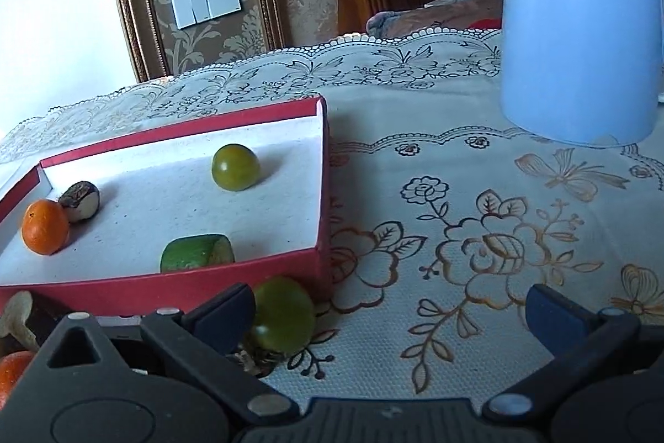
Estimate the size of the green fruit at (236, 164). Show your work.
True size: about 3.2 cm
Opposite edges: (236, 143), (236, 190)
Apparent size = 190 - 143 = 47 px
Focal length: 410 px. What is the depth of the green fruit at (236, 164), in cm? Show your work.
Depth = focal length * true size / apparent size = 410 * 3.2 / 47 = 27.9 cm
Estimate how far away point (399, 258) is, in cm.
21.2
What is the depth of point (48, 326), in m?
0.158
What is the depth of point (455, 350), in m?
0.163
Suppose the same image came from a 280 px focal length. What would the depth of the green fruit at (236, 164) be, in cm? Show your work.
Depth = focal length * true size / apparent size = 280 * 3.2 / 47 = 19.1 cm
